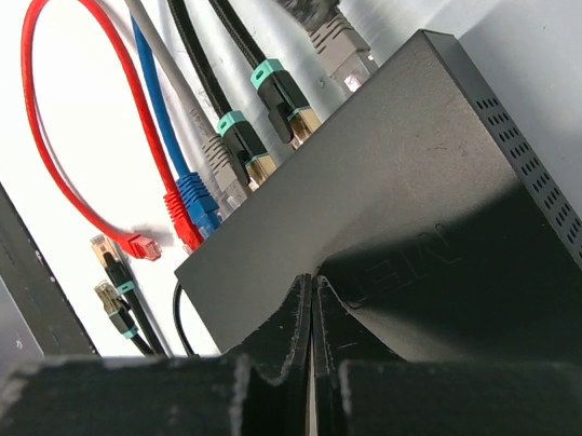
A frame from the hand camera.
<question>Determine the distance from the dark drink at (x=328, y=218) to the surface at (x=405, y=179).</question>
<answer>I'd need a view that shows the dark drink, and this one doesn't.</answer>
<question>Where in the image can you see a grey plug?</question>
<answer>(x=344, y=55)</answer>
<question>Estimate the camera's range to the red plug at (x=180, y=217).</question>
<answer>21.1 centimeters</answer>
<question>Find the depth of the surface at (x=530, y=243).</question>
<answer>11.0 centimeters</answer>
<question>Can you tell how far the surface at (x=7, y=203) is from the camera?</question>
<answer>41.8 centimeters</answer>
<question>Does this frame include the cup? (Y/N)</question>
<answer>N</answer>
